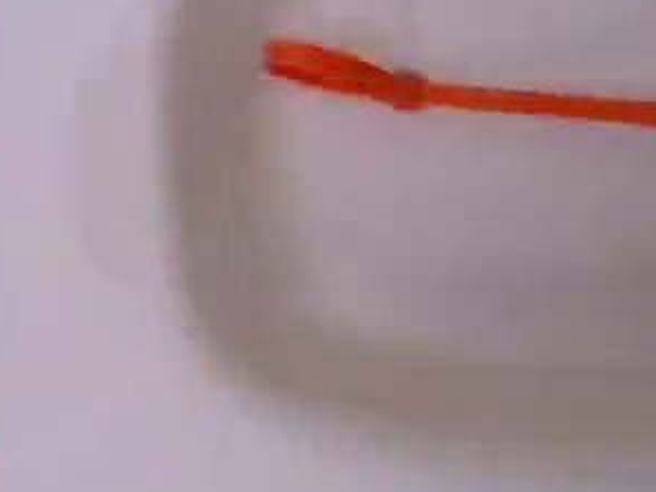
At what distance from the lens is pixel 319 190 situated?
0.24m

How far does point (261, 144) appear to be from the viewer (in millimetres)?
239

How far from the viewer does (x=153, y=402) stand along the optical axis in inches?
10.57

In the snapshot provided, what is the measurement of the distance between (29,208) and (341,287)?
111 millimetres

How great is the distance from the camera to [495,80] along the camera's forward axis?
0.708 ft

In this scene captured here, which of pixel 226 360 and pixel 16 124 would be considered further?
pixel 16 124

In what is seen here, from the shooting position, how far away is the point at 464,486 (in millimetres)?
230

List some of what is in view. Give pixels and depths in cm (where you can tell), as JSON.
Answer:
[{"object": "cable tie", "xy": [610, 107]}, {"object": "bowl", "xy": [544, 294], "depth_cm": 21.5}]

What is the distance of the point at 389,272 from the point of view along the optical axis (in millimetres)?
231

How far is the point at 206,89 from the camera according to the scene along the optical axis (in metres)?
0.25

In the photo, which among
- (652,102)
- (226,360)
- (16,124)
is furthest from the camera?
(16,124)

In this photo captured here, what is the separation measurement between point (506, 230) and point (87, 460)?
15.8 cm

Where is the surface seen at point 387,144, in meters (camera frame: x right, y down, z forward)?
(0.015, -0.026, 0.228)

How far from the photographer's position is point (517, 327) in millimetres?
218

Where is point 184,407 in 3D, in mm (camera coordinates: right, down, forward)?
(-44, 50, 264)

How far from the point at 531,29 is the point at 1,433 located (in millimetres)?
217

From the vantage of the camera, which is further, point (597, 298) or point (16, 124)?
point (16, 124)
